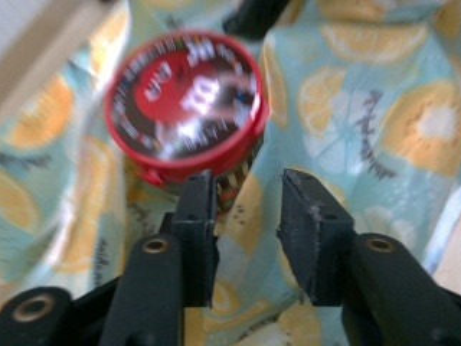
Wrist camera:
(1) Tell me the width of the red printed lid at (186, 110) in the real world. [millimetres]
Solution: 61 millimetres
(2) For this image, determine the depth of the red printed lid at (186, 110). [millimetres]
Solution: 119 millimetres
